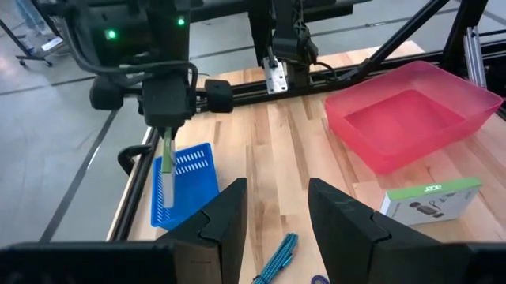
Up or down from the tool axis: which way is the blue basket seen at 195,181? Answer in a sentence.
In the gripper frame, pointing straight at the blue basket seen at 195,181 requires the gripper to move down.
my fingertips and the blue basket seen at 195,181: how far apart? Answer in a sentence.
The Euclidean distance from the gripper fingertips to the blue basket seen at 195,181 is 432 mm.
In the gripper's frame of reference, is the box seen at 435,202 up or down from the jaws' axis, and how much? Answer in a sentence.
The up/down offset of the box seen at 435,202 from the tool axis, in the gripper's own frame, is 138 mm down.
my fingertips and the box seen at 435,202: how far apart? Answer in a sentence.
The Euclidean distance from the gripper fingertips to the box seen at 435,202 is 340 mm.
